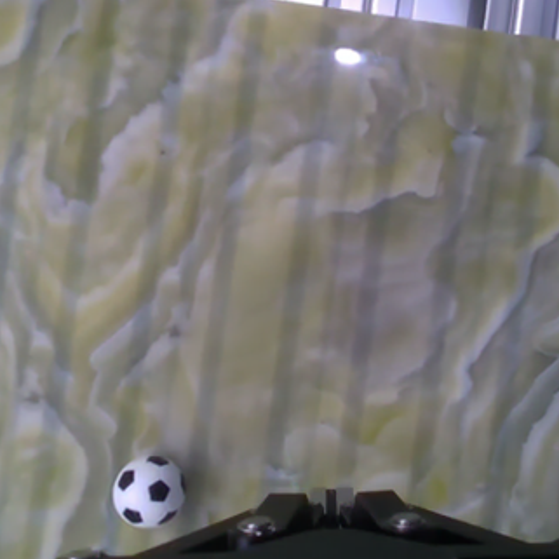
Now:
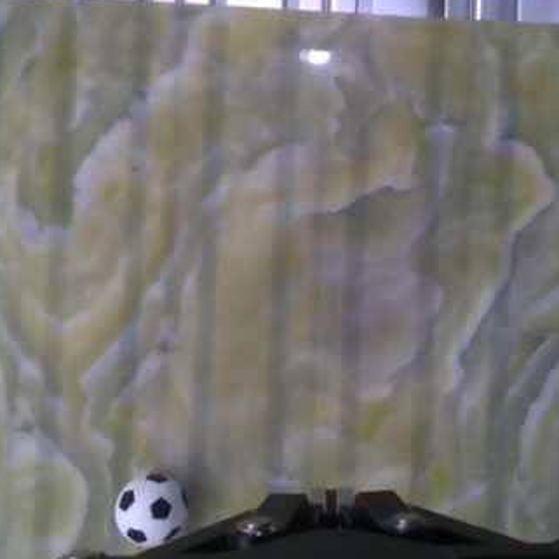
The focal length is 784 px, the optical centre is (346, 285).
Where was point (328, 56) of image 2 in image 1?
[364, 57]
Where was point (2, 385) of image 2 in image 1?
[13, 354]
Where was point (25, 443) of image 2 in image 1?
[30, 413]
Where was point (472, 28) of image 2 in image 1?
[510, 42]
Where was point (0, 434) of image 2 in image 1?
[7, 402]
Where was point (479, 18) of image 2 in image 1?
[518, 33]
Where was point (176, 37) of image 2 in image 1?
[216, 25]
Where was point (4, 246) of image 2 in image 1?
[27, 217]
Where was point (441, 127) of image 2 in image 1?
[470, 138]
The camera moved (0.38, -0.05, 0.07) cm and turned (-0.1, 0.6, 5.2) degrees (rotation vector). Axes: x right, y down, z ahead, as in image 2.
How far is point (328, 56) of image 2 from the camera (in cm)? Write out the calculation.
In image 1: (364, 57)
Lens distortion: small
Without the rotation = (364, 57) rotated by (0.1, -0.6, -5.2) degrees = (335, 55)
Disparity in x = 335 − 328 = 7 px, too small to triangulate
Depth by eye ≈ 42.7 cm
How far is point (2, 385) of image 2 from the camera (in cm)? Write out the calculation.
In image 1: (13, 354)
Lens distortion: small
Without the rotation = (13, 354) rotated by (0.1, -0.6, -5.2) degrees = (11, 383)
Disparity in x = 11 − 2 = 9 px, too small to triangulate
Depth by eye ≈ 41.9 cm
